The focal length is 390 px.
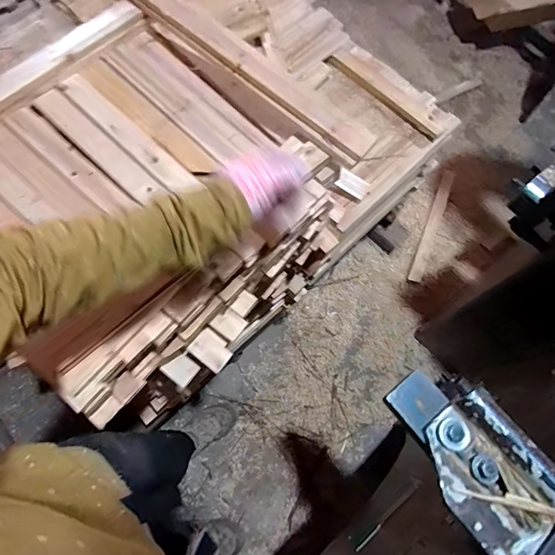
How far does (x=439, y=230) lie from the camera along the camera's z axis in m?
1.442

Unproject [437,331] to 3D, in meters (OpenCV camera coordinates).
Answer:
(0.469, 0.160, 1.152)

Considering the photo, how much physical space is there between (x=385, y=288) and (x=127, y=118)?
3.320 ft

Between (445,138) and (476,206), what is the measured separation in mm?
559

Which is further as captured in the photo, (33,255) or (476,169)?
(476,169)

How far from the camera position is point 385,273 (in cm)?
138.2

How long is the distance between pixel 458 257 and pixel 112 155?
120.9 centimetres

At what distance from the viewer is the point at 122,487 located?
448 millimetres

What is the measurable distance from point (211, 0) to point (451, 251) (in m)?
1.093

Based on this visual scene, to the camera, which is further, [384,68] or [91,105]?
[384,68]

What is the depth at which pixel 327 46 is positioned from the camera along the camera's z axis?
1.037 m

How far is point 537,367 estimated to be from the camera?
33.39 inches

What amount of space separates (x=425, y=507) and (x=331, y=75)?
3.222ft

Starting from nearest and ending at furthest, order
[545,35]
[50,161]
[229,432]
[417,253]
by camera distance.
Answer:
[50,161] < [229,432] < [417,253] < [545,35]

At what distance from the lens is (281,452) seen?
118.6 centimetres

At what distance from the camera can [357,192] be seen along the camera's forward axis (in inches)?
35.29

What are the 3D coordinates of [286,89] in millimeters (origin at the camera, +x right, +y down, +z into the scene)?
(13, -275, 575)

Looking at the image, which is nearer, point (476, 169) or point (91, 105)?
point (91, 105)

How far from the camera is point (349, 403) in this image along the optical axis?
1251 millimetres

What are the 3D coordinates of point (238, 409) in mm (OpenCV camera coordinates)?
(-120, 405, 1209)

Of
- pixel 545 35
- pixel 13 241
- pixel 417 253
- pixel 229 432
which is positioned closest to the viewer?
pixel 13 241

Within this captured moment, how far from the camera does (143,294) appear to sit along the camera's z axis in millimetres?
507

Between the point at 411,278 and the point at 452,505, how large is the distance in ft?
3.374
